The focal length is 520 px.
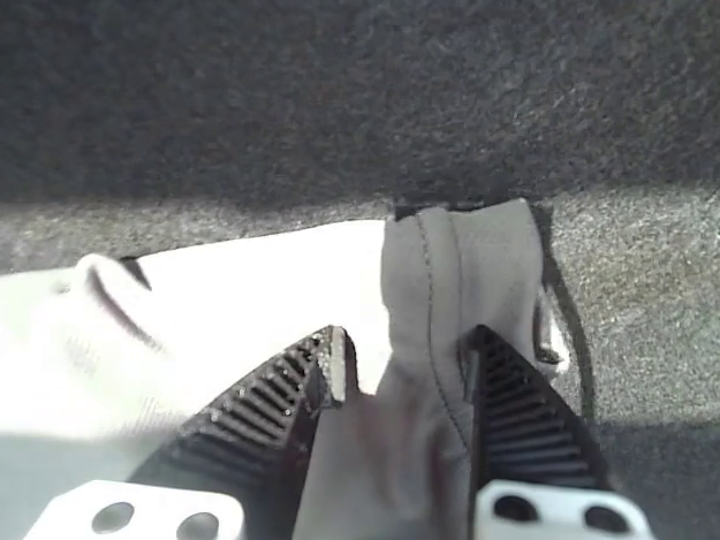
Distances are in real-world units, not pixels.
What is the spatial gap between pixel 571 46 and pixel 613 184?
0.114 ft

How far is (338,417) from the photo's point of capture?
0.144m

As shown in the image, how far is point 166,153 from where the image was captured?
0.131 meters

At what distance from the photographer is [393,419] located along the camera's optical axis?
14.4 centimetres

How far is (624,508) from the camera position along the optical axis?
76 mm

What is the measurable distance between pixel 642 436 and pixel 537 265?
74 mm

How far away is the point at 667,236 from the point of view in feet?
0.442

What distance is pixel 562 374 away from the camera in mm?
151

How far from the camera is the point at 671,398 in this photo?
15.6cm

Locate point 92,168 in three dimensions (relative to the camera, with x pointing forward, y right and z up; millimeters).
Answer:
(133, -68, 26)

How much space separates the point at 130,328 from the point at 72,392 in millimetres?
26

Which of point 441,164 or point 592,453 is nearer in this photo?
point 592,453

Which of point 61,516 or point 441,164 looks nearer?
point 61,516

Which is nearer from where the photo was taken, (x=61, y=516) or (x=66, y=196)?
(x=61, y=516)

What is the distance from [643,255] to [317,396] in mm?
91

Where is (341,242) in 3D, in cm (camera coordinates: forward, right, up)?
(13.2, -0.5, 0.7)

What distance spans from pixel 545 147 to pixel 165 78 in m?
0.092

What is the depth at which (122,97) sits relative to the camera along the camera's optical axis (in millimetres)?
126

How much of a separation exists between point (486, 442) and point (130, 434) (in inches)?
4.01

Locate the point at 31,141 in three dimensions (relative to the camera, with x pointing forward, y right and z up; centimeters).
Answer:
(13.1, -8.3, 3.2)

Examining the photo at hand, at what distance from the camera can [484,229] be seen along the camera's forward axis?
0.128m
